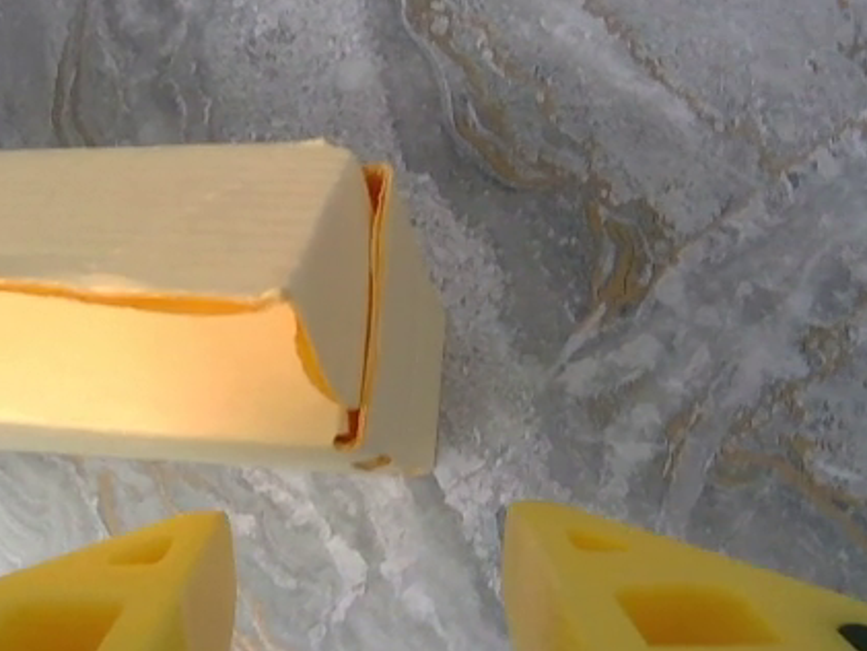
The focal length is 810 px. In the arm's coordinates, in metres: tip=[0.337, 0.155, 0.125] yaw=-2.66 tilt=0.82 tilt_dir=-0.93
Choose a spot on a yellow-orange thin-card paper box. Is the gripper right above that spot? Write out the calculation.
Yellow-orange thin-card paper box: pixel (143, 301)
Going straight down, the gripper lands at: (445, 544)
Error right in the picture ≈ -0.024 m
Error up in the picture ≈ 0.027 m
Picture right, in the arm's axes = (cos(yaw), sin(yaw)) = (cos(-2.66), sin(-2.66)) = (-0.886, -0.463)
Picture up, in the arm's axes = (-sin(yaw), cos(yaw)) = (0.463, -0.886)
Move = error right × picture right + error up × picture up = -0.024 × (-0.886, -0.463) + 0.027 × (0.463, -0.886) = (0.034, -0.013) m
New position = tip + move = (0.337, 0.155) + (0.034, -0.013) = (0.371, 0.142) m
Length of the move = √(0.034² + (-0.013)²) = 0.036 m
Lined up (within 0.02 m)? 0.036 ≥ 0.02, so no
